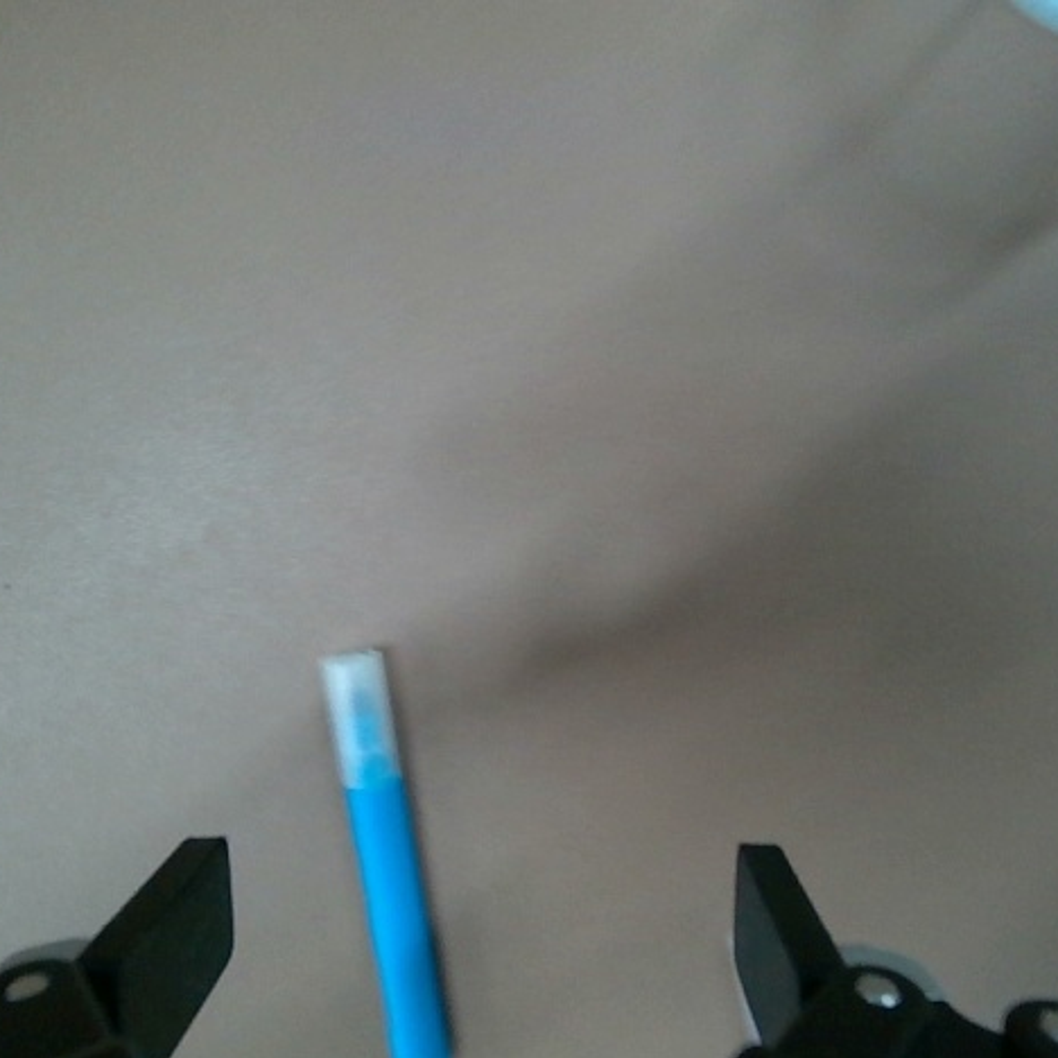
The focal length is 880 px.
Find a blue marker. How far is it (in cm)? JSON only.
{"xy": [356, 688], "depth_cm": 23.8}
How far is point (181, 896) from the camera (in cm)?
12.9
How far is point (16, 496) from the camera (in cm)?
23.7
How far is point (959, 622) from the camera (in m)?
0.242
